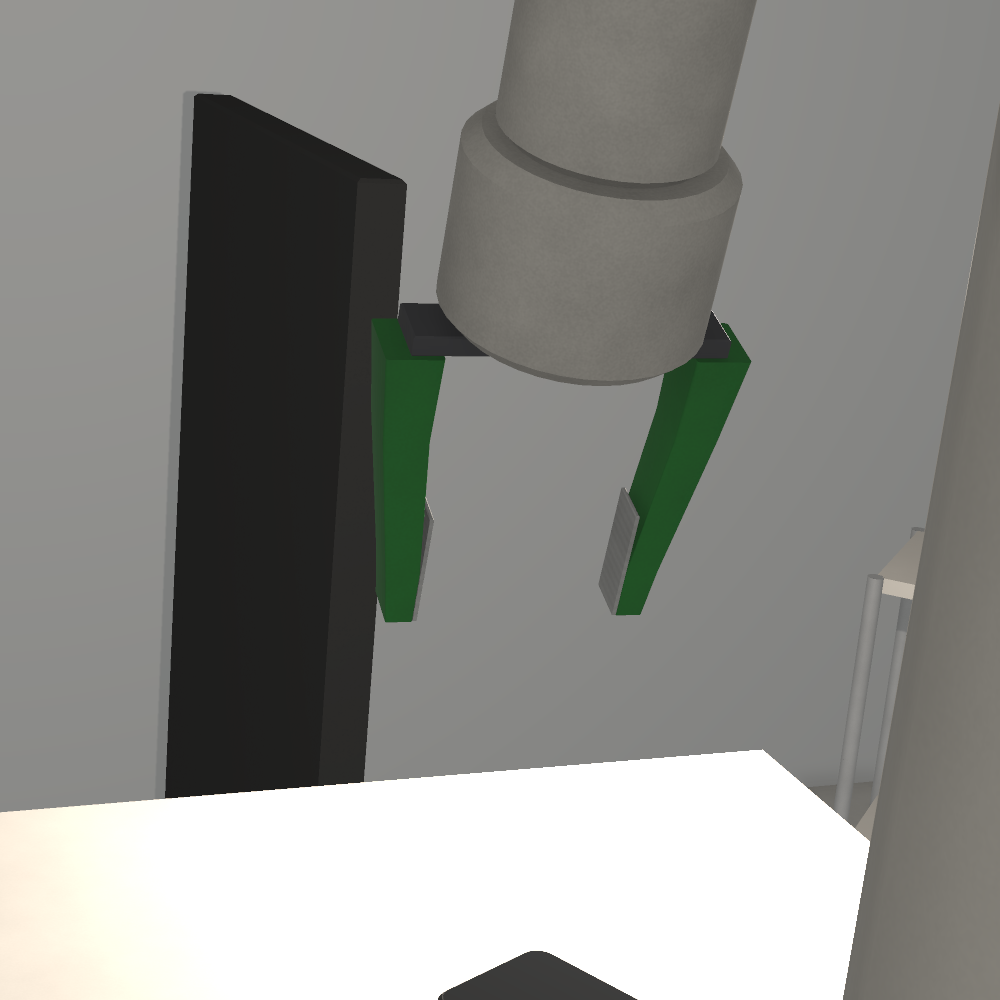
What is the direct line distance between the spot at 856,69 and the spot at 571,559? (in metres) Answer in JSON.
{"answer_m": 0.85}

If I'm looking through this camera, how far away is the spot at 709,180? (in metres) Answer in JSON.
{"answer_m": 0.49}

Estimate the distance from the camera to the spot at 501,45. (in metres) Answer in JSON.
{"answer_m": 2.79}

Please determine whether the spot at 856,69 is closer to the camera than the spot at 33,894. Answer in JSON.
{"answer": false}

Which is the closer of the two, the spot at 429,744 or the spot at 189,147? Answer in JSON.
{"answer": "spot at 189,147"}

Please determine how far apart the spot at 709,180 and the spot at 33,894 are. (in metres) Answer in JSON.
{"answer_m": 0.54}

